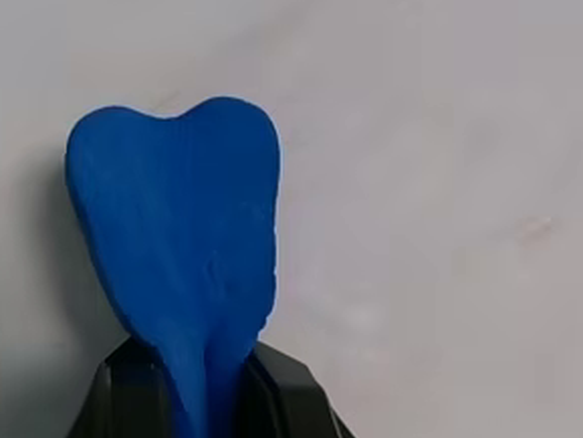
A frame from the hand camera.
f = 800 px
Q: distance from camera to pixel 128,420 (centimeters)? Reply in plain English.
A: Pixel 128,420 is at a depth of 9.6 centimeters.
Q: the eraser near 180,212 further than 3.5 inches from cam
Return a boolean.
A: true
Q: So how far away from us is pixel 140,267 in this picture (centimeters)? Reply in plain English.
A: The distance between the lens and pixel 140,267 is 11.6 centimeters.
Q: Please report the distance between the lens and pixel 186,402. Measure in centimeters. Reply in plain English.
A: In camera coordinates, pixel 186,402 has a depth of 11.4 centimeters.
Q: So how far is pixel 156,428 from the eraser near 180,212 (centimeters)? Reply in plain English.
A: The straight-line distance between pixel 156,428 and the eraser near 180,212 is 3.8 centimeters.
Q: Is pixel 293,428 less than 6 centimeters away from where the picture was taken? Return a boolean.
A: false
